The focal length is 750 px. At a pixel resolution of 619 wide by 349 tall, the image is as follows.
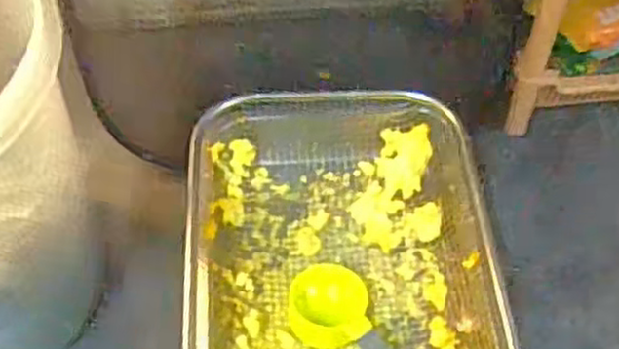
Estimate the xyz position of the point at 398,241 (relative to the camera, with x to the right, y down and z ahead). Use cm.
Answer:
(7.1, 5.4, 58.7)

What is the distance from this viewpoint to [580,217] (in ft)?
2.004

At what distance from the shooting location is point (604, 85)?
63.5 cm

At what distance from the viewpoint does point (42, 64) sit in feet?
1.339

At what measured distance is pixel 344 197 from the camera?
0.622 m

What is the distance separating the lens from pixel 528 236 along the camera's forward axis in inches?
23.57

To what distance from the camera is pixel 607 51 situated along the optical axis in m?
0.638

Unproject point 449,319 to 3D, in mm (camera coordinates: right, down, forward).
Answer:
(104, 106, 533)

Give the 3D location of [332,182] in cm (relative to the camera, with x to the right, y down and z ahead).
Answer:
(2.1, 0.9, 63.2)

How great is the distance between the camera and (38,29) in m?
0.413

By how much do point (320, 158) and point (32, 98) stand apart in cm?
28.9

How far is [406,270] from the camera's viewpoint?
1.871ft

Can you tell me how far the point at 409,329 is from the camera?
0.536 metres
